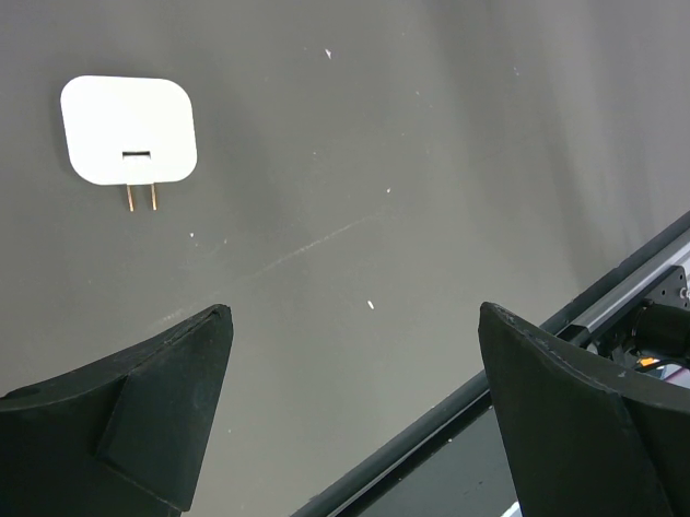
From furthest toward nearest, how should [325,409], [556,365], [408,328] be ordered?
[408,328], [325,409], [556,365]

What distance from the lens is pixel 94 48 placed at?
23.7cm

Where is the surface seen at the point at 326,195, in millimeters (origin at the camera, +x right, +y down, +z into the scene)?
(-13, -46, 309)

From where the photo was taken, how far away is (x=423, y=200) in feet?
1.140

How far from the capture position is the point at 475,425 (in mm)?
401

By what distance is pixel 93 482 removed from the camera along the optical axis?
7.4 centimetres

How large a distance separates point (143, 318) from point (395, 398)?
0.208m

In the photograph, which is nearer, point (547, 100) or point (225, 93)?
point (225, 93)

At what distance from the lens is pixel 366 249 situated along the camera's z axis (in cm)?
33.0

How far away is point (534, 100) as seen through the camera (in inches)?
15.32

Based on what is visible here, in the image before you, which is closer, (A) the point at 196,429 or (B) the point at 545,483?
(B) the point at 545,483

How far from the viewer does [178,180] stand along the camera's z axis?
0.869 feet

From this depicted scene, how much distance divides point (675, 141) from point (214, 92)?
0.529 meters

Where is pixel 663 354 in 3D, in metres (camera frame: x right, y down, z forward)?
(0.341, 0.103, 0.448)

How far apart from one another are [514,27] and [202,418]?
39.8 centimetres

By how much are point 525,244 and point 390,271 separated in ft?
0.502

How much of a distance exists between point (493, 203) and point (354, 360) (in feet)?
0.611

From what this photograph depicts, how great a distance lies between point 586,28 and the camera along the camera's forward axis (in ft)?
1.342

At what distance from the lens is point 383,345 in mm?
346

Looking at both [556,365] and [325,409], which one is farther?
[325,409]

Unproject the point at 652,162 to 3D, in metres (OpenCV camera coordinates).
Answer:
(0.355, -0.111, 0.483)

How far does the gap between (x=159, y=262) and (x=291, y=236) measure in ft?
0.287

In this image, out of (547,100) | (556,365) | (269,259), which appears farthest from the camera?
(547,100)
